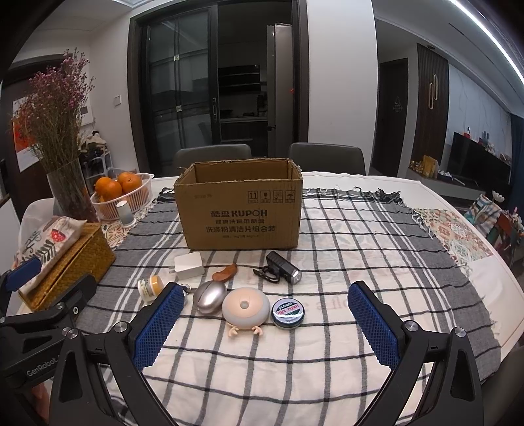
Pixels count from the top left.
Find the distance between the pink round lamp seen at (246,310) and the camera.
That's 26.2 centimeters.
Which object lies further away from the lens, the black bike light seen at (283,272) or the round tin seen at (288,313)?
I'd go with the black bike light.
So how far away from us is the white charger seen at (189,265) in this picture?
Roughly 34.7 centimeters from the viewpoint.
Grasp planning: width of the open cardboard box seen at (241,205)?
It's about 22.8 centimeters across.
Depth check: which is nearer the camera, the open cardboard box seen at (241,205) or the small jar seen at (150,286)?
The closer one is the small jar.
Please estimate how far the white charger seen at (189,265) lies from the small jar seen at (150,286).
Around 8.5 centimeters.
